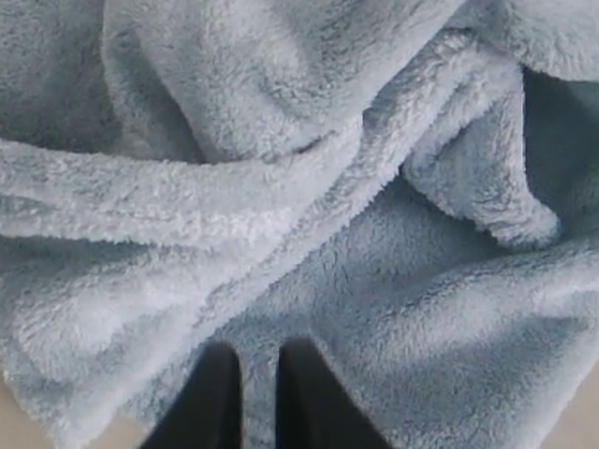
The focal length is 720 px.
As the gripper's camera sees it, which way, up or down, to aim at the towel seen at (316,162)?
up
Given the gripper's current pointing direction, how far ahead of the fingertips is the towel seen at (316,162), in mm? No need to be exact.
77
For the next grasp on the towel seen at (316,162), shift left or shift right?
right
